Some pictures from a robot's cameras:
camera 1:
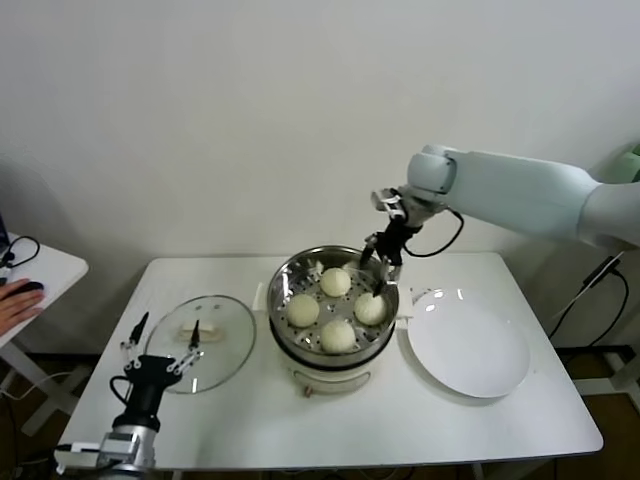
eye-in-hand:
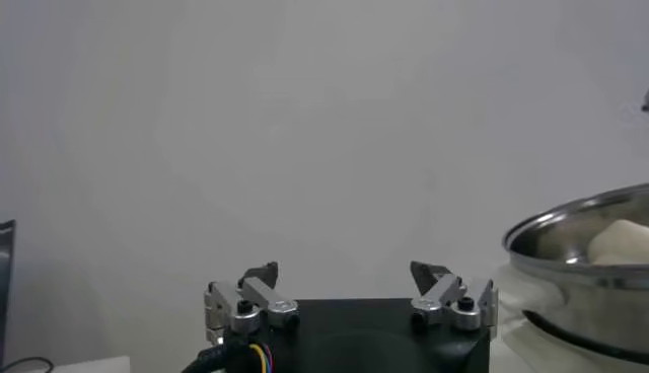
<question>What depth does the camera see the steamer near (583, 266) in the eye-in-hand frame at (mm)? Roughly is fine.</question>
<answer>252 mm</answer>
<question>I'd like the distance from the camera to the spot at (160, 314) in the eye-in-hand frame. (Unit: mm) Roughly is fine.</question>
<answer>661 mm</answer>
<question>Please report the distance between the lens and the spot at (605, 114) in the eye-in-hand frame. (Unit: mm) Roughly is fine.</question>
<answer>633 mm</answer>
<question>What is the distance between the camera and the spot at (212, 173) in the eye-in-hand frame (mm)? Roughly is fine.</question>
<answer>655 mm</answer>
